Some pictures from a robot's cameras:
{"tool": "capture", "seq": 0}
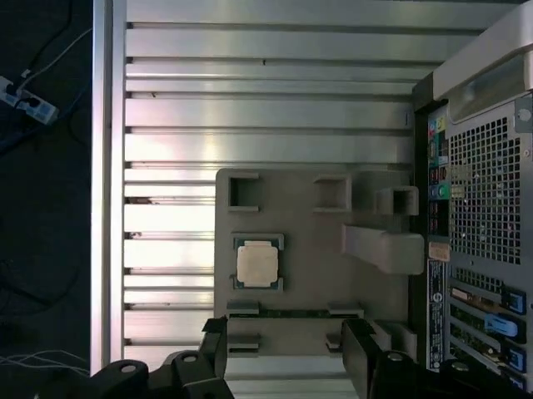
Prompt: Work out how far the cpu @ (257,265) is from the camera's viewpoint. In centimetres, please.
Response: 34.9

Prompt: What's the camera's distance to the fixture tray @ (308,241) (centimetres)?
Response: 36.5

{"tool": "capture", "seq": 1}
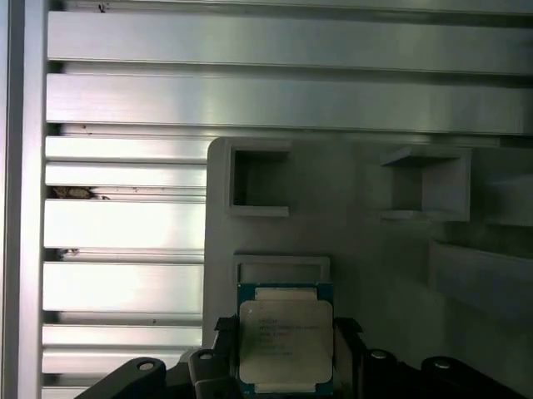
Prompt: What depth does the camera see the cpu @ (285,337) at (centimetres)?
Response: 14.3

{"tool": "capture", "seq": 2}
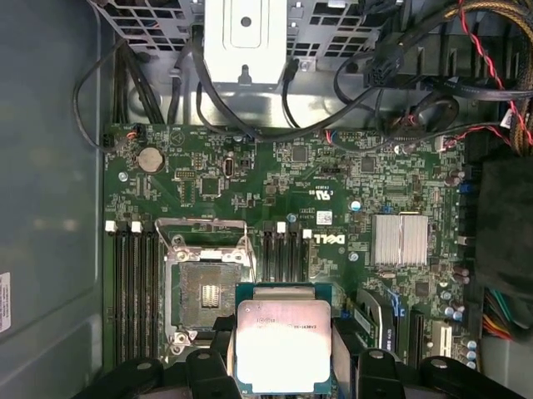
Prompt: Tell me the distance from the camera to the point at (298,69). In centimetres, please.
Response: 29.0

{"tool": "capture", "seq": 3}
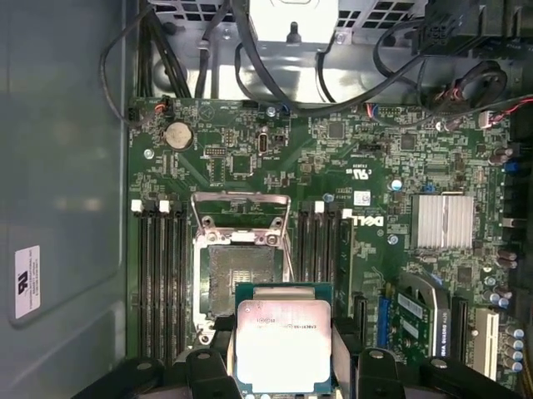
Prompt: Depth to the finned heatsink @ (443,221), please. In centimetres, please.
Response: 25.8

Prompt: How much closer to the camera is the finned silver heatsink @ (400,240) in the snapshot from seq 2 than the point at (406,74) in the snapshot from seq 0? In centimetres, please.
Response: 10.1

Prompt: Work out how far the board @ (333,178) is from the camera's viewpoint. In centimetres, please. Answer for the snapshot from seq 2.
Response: 28.2

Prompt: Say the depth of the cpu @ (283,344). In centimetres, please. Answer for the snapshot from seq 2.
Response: 14.6

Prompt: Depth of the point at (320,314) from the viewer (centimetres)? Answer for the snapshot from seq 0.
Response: 35.4

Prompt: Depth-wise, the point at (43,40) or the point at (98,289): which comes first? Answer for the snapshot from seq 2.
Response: point at (43,40)

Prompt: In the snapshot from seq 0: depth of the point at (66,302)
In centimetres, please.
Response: 115.5

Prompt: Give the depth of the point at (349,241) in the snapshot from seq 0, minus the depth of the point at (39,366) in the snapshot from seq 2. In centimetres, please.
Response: 14.3

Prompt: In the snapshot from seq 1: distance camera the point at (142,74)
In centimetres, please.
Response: 20.9

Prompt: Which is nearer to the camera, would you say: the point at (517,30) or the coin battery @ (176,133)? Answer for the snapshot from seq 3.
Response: point at (517,30)

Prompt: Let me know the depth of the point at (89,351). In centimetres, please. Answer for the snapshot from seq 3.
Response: 21.4

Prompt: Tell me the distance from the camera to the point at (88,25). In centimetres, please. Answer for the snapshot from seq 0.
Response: 117.1

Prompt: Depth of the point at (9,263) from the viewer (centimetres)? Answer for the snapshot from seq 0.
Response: 114.7

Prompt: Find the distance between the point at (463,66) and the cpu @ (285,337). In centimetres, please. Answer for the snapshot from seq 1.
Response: 20.4

